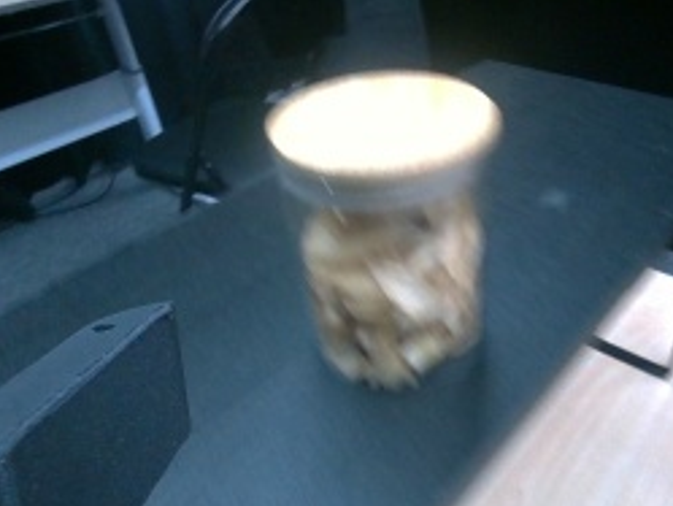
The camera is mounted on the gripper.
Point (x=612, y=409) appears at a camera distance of 43.0 cm.
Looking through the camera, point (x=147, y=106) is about 207.3 cm away.
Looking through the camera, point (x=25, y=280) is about 186.0 cm away.
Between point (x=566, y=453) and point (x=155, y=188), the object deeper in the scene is point (x=155, y=188).
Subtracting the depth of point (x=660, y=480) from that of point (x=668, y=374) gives 7.6 cm.
